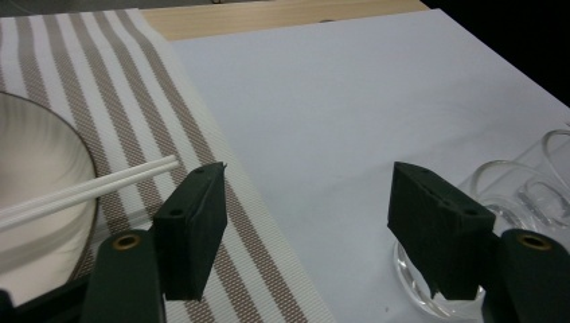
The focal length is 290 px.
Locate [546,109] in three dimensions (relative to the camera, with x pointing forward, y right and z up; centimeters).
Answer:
(37.4, 33.9, 6.8)

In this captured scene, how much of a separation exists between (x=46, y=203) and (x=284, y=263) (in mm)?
132

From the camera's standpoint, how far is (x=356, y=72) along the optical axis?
0.328 m

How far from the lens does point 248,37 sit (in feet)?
1.047

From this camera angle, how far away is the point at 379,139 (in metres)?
0.273

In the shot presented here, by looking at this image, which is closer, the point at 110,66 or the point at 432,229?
the point at 432,229

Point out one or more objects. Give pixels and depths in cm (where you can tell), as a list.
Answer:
- plate [41, 195]
- striped mat [133, 101]: 23.4 cm

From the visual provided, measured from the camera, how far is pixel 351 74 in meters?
0.322

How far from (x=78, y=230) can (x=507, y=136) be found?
40.1cm

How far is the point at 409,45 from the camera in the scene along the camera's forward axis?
0.392 metres

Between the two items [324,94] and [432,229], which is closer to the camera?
[432,229]

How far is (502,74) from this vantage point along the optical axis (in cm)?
40.3

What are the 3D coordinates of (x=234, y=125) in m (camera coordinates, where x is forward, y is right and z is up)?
(0.243, -0.041, 0.030)

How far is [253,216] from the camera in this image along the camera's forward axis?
7.89 inches

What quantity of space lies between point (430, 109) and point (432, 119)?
0.015m

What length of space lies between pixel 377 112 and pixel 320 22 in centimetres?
19.8

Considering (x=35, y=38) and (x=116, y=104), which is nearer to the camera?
(x=116, y=104)

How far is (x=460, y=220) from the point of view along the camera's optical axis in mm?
68
